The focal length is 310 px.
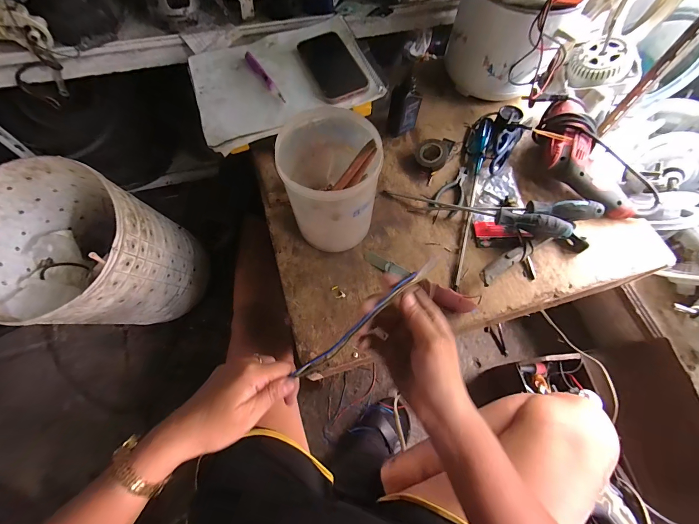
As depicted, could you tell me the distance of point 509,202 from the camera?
0.55 m

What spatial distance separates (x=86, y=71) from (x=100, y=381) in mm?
662

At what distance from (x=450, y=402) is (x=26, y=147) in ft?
3.49

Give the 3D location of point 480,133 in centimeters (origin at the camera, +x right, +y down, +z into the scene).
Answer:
(26.0, -25.5, 61.4)

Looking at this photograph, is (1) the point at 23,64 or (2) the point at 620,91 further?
(2) the point at 620,91

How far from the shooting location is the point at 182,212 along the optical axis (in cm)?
99.0

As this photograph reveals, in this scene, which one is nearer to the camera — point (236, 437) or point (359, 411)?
point (236, 437)

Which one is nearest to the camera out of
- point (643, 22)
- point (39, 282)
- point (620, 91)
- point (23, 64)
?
point (39, 282)

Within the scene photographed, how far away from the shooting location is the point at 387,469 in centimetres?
51.4

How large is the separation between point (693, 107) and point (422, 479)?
0.99m

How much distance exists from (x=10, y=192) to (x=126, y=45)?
0.34m

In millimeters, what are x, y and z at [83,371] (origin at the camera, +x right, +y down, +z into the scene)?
(-625, 257, 728)

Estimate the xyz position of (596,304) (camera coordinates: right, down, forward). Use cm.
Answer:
(54.7, 9.3, 68.5)

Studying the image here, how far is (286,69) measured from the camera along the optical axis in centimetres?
55.2

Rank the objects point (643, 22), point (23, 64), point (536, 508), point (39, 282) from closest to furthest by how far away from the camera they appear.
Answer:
point (536, 508) < point (39, 282) < point (23, 64) < point (643, 22)

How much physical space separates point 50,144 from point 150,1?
47.0 centimetres

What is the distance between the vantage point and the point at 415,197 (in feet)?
1.87

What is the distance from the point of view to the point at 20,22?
1.735 ft

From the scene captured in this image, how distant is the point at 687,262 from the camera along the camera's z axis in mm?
642

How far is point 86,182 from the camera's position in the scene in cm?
55.3

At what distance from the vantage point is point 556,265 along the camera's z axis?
0.52 meters

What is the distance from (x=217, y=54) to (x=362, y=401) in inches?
30.45
